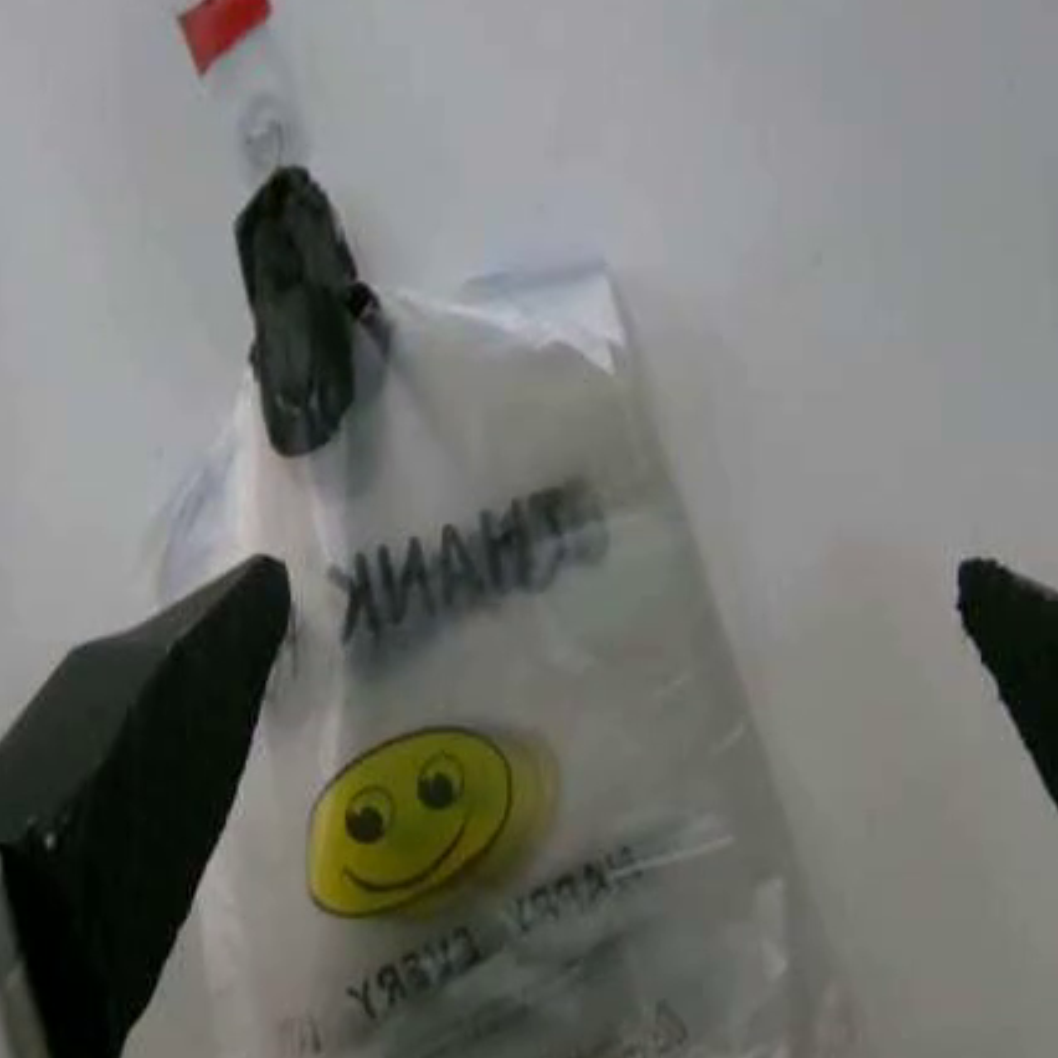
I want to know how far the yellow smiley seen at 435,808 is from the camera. Approximately 40.2 centimetres
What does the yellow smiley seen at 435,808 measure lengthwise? Approximately 12.0 centimetres
